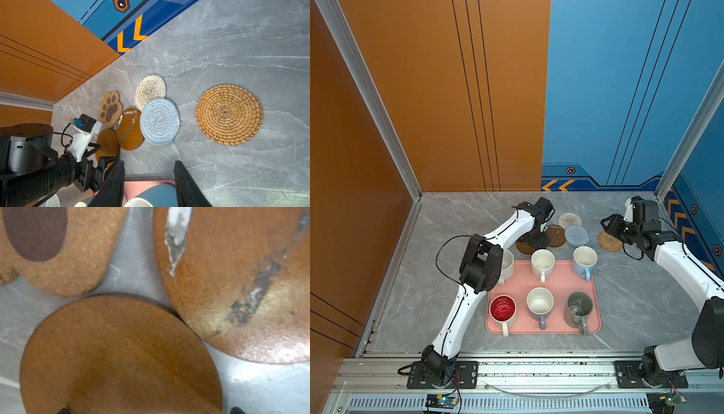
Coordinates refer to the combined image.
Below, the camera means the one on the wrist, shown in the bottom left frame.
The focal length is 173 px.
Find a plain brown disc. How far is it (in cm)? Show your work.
Location: (123, 377)
Edge pixels: (20, 385), (221, 385)
Size in pixels = 221 - 20 = 201 px
Real size ≈ 10.8 cm
Distance = focal length × real size / size in pixels = 173 × 10.8 / 201 = 9.3 cm
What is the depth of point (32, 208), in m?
0.077
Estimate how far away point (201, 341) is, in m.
0.083
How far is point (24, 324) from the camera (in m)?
0.098
